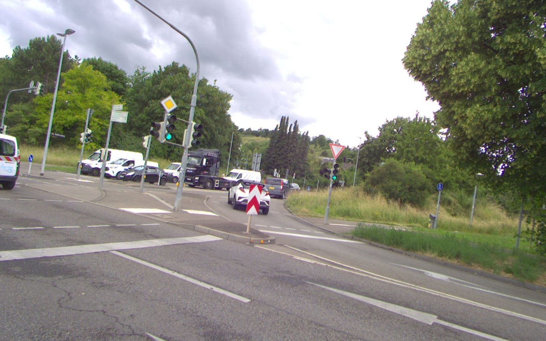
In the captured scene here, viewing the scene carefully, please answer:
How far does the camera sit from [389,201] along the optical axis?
25906 millimetres

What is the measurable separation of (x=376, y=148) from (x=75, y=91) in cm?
4044

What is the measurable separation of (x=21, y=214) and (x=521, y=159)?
13.3 meters

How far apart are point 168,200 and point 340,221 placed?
9510mm

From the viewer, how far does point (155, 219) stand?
1001 cm

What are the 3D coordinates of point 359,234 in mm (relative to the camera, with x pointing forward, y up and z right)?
(13912, -2443, 3453)

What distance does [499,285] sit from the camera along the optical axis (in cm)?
840

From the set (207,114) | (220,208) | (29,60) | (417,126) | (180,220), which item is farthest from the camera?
(207,114)

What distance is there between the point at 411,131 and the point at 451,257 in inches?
1030

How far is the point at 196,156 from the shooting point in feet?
108

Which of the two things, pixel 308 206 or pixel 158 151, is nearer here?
pixel 308 206

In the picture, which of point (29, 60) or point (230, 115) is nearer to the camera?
point (29, 60)

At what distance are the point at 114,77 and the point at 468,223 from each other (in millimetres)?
60873

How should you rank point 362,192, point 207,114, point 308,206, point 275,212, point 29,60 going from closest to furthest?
point 275,212 < point 308,206 < point 362,192 < point 29,60 < point 207,114

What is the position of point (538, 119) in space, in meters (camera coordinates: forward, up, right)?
(9.47, 1.32, 7.17)

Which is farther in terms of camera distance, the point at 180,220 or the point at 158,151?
the point at 158,151

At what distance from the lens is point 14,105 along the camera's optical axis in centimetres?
4348

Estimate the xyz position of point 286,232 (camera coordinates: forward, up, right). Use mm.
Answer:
(11950, -2042, 453)

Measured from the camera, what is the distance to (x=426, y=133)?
111 feet

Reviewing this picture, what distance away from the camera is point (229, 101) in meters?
63.0

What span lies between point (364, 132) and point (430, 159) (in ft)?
41.1

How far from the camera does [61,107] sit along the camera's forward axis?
48.2 metres

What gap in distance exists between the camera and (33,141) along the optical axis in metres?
43.9
